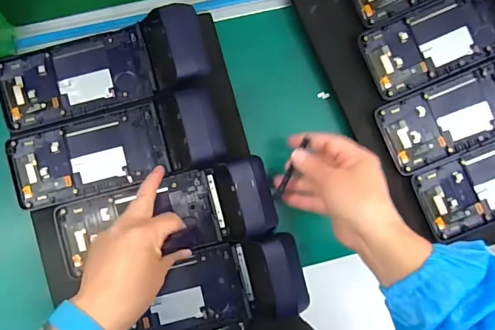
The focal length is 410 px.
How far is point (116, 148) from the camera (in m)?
0.416
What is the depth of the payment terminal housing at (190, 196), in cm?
43.5
